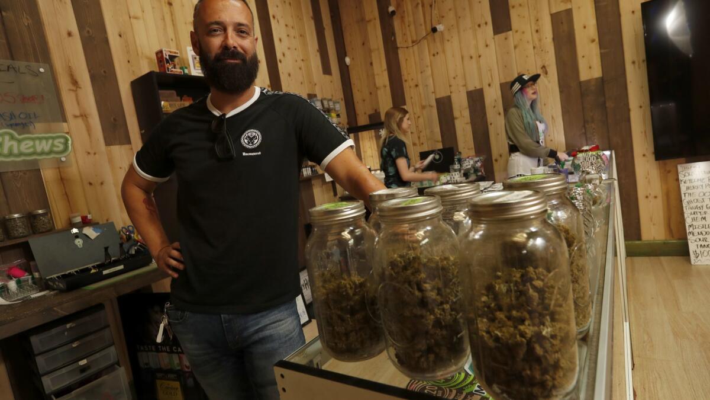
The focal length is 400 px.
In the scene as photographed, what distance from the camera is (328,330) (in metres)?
0.66

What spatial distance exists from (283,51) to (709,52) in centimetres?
390

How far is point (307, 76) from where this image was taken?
184 inches

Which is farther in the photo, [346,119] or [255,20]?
[346,119]

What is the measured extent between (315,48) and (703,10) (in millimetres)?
3711

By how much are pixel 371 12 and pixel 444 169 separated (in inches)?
87.9

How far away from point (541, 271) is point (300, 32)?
4730mm

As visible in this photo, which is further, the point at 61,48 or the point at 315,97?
the point at 315,97

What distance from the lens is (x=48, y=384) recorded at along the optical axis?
178 centimetres

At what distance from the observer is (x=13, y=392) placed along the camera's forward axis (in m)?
2.00

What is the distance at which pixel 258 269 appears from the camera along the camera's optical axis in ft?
3.91

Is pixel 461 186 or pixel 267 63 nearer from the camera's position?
pixel 461 186

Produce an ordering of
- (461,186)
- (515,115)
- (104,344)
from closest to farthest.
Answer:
(461,186), (104,344), (515,115)

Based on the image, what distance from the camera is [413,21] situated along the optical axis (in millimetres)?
4746

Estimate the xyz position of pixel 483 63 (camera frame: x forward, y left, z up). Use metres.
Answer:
(4.41, -1.41, 1.50)

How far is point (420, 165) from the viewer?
3896 mm

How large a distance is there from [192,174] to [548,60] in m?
4.01

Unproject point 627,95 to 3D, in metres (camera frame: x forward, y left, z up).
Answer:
(3.79, -2.57, 0.99)

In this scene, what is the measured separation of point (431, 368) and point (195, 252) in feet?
2.93

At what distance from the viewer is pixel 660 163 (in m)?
3.75

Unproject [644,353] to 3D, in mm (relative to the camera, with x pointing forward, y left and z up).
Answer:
(2268, -1630, -864)

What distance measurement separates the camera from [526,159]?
3.73 metres

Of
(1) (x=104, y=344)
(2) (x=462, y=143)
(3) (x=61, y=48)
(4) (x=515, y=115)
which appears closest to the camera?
(1) (x=104, y=344)
